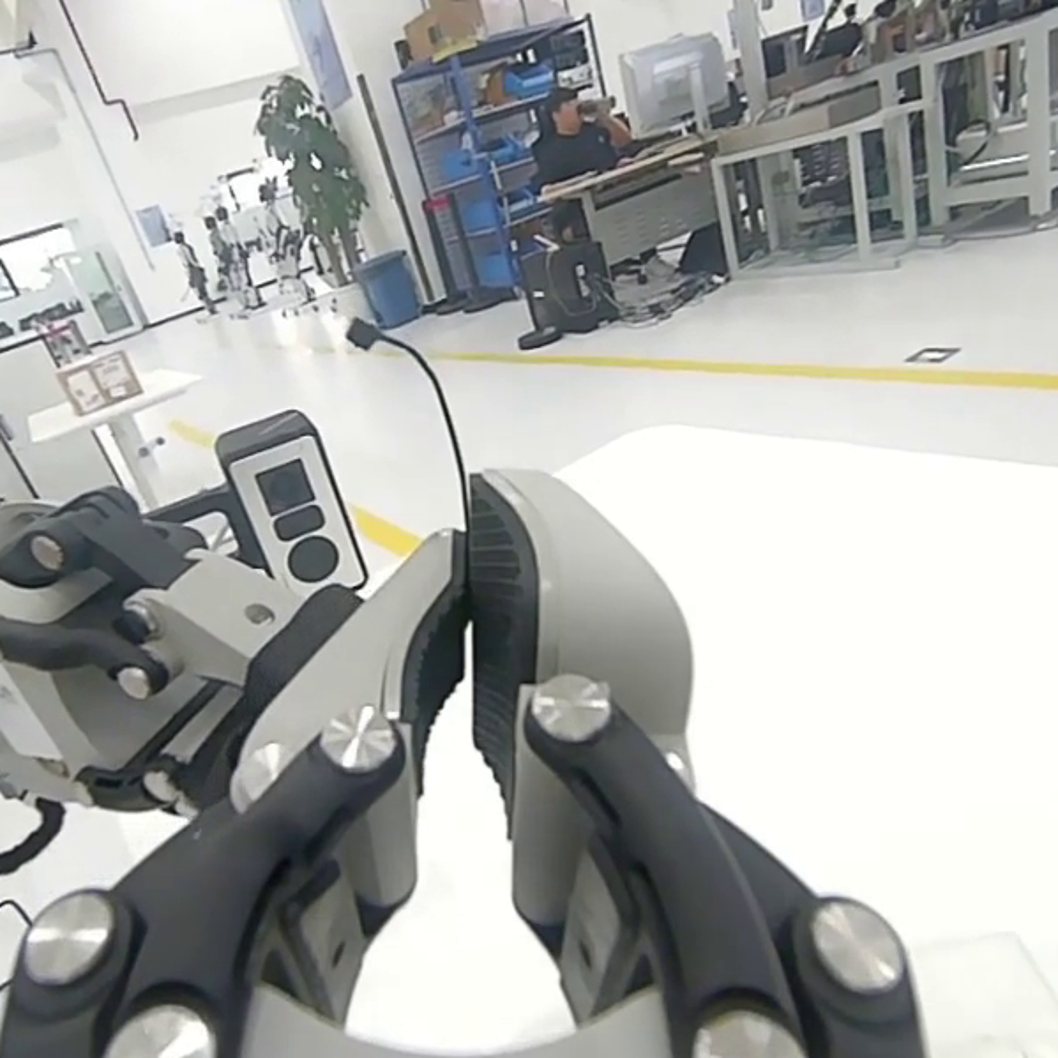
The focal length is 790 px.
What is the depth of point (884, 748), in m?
0.36
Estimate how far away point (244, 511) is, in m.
0.27
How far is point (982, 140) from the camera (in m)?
3.47
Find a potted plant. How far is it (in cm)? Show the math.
Position in the image: (301, 133)
Endpoints: (276, 82), (360, 263)
Span in pixels = √((360 - 276)² + (263 - 82)²) = 200 px
Actual span ≈ 128.7 cm
Depth = focal length · actual span / span in pixels = 790 · 128.7 / 200 = 508.4 cm
